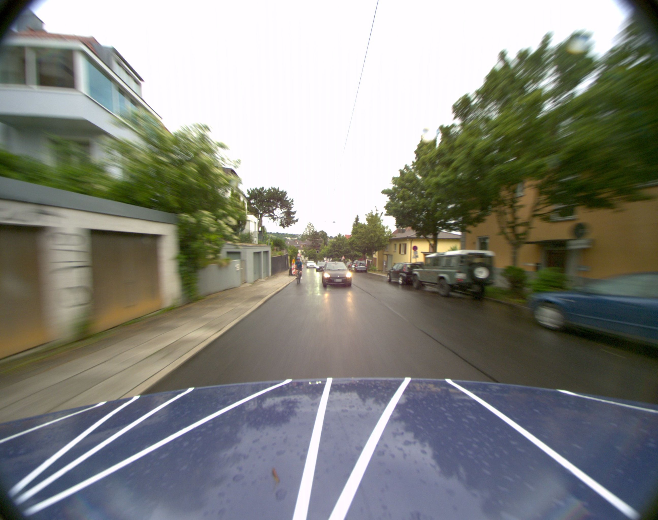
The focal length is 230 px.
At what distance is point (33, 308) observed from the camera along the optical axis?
12.4 feet

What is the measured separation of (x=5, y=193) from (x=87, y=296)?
216 centimetres

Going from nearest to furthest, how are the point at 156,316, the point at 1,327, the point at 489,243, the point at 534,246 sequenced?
the point at 1,327
the point at 156,316
the point at 534,246
the point at 489,243

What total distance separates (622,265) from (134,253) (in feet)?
53.8

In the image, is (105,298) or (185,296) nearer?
(105,298)

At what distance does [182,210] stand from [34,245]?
185 inches

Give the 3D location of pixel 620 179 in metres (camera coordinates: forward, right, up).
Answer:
(6.10, 7.66, 2.20)

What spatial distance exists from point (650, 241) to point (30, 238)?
16.7 metres

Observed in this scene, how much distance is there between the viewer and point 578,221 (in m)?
10.3

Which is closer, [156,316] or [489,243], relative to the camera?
[156,316]

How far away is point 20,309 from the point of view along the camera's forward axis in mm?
3624

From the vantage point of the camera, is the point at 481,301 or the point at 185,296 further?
the point at 481,301

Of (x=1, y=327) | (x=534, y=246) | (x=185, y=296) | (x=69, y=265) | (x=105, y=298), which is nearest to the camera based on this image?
(x=1, y=327)

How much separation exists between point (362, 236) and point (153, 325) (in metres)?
28.9

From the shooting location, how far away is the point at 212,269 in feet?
31.7

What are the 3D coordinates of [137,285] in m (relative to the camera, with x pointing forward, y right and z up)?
(5.91, -4.92, -0.59)

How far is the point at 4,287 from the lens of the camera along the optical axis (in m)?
3.44

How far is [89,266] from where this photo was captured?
4.69 m

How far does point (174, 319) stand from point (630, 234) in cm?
1591

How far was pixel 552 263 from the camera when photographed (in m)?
11.4

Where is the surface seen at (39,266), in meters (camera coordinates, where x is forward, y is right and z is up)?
(3.88, -4.87, -0.07)

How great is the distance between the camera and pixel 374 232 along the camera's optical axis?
114 feet

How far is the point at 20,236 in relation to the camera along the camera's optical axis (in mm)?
3646
